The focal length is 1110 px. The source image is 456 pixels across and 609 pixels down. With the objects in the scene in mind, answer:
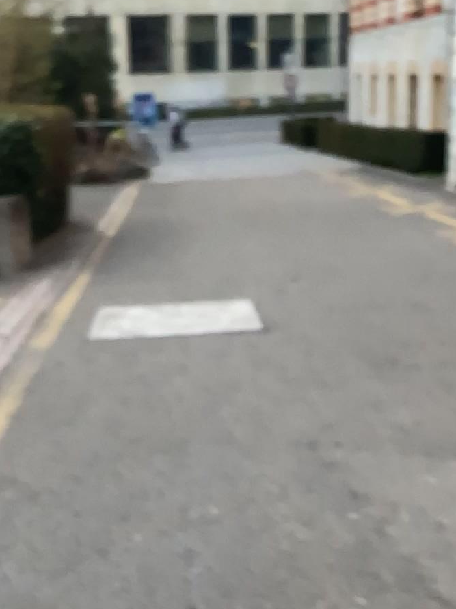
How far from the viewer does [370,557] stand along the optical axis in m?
3.37

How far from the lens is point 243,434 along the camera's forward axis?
4.68 m

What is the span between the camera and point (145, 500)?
3964 mm

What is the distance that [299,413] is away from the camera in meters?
4.93

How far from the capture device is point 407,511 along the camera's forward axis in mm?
3739
